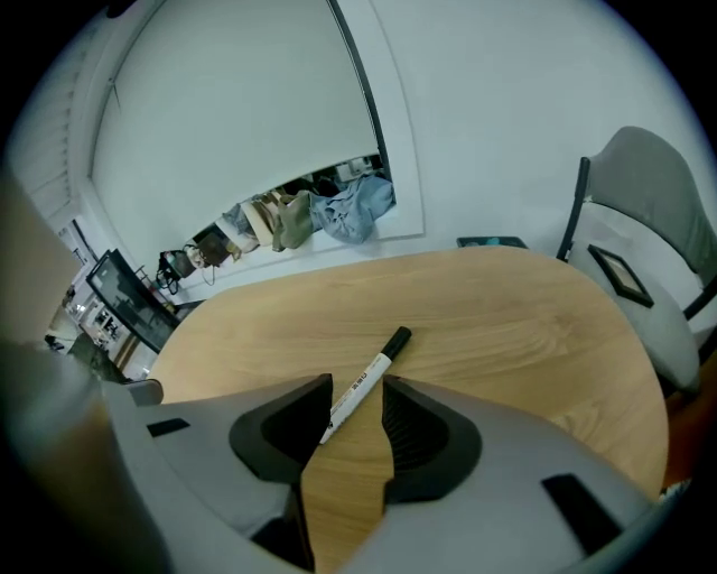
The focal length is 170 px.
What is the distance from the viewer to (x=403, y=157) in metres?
0.49

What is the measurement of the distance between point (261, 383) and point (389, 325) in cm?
18.2

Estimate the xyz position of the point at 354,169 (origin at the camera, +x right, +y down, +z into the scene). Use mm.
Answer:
(-22, -729, 898)

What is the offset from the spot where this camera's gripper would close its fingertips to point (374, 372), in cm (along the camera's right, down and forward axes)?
(2.3, 2.6, 5.0)

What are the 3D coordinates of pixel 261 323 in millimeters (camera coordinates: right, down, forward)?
(-170, 57, 274)

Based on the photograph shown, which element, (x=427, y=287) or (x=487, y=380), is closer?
(x=487, y=380)

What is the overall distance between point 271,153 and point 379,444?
107.9 centimetres

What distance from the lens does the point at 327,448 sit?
12.2 centimetres

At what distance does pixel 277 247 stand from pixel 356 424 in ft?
2.42

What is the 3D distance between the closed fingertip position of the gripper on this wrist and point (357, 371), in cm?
7.5

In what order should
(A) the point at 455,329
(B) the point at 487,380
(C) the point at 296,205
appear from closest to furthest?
(B) the point at 487,380
(A) the point at 455,329
(C) the point at 296,205

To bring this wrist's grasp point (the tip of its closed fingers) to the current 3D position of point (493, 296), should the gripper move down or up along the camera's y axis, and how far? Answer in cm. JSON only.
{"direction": "up", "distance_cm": 4.6}

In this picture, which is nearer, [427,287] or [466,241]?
[427,287]

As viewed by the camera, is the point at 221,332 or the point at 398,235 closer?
the point at 221,332

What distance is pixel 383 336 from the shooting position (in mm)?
197

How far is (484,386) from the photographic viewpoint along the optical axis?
125mm

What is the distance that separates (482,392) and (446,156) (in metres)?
0.68

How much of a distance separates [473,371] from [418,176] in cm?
63.2

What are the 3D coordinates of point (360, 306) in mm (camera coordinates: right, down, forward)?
(3, 22, 242)

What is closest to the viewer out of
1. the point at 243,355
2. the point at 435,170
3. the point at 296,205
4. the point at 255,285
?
the point at 243,355

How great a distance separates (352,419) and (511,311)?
21.6 centimetres

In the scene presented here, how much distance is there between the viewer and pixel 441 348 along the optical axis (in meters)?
0.17

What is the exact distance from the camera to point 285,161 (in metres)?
0.69

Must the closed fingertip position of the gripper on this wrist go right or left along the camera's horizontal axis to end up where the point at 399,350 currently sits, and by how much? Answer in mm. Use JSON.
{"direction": "right", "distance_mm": 50}

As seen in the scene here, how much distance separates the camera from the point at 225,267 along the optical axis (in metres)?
0.97

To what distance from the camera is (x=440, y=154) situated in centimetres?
46.0

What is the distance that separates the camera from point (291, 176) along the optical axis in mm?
741
